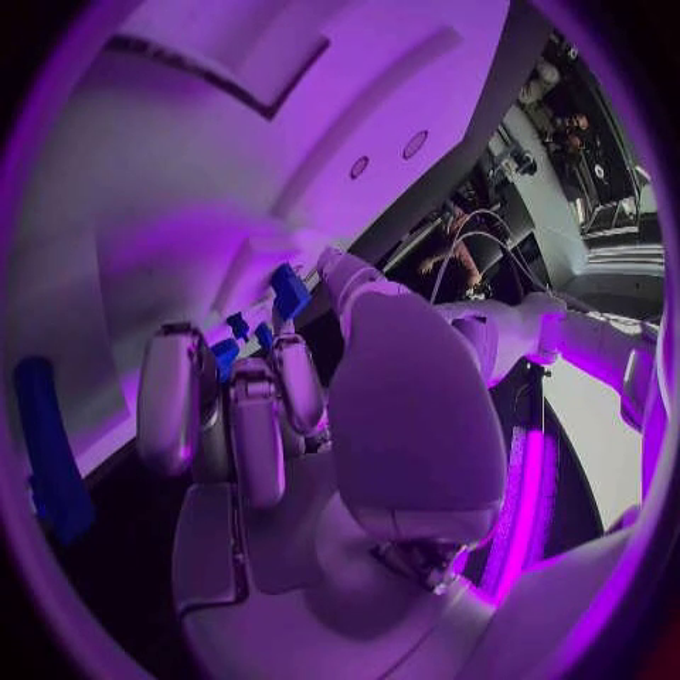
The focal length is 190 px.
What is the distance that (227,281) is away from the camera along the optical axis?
0.324 feet

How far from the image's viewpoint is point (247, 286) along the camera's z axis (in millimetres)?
113

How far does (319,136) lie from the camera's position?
6.2cm

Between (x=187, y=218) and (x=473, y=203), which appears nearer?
(x=187, y=218)

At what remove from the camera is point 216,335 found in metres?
0.15

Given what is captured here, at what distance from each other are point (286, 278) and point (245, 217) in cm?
4.8

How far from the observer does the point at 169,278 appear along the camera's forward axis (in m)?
0.06

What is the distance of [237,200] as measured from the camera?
0.06 metres

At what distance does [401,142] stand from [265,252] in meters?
0.10

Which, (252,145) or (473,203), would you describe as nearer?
(252,145)

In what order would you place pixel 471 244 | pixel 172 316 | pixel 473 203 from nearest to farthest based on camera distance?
pixel 172 316 < pixel 473 203 < pixel 471 244

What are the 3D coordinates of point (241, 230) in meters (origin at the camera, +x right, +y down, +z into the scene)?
(-0.043, -0.041, 0.078)

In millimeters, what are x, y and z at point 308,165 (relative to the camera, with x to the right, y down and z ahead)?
(-12, -62, 72)

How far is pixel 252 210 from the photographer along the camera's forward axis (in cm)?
7.3

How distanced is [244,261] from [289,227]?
0.099 ft

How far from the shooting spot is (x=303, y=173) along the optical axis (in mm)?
74

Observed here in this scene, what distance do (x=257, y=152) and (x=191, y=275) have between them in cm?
5.4

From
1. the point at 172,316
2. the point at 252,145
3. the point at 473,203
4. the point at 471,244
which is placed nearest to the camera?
the point at 252,145

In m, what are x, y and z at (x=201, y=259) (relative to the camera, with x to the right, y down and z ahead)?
(-0.060, -0.029, 0.072)

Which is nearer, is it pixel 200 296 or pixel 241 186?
pixel 241 186

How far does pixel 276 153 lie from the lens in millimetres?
57

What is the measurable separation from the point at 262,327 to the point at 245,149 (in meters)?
0.18
